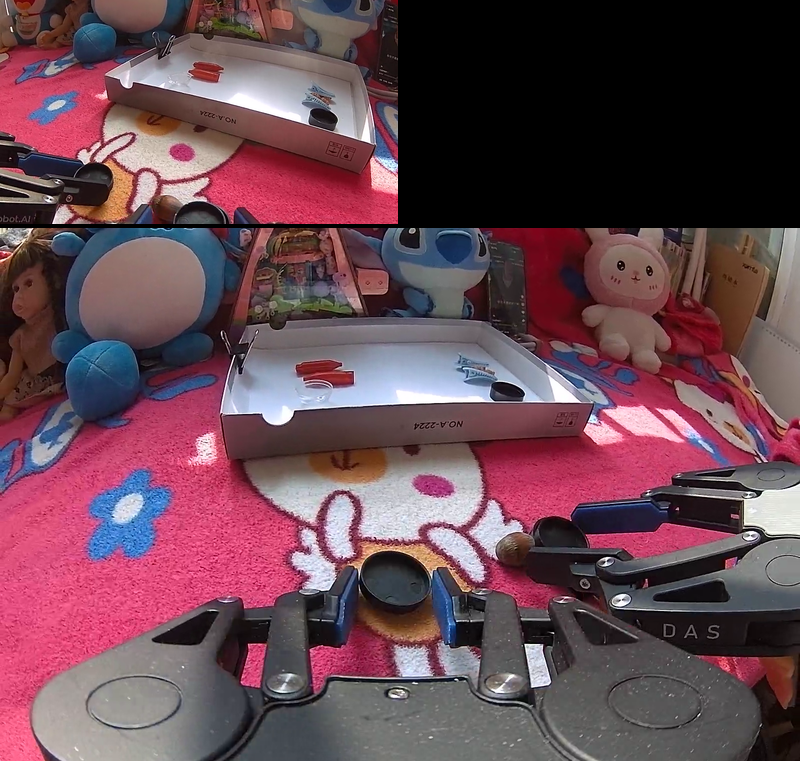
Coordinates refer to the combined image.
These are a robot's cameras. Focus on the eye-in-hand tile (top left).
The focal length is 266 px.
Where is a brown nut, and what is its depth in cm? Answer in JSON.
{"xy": [166, 204], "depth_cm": 17.8}
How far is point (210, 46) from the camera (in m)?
0.449
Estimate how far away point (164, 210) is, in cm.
17.7
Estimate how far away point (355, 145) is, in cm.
20.3
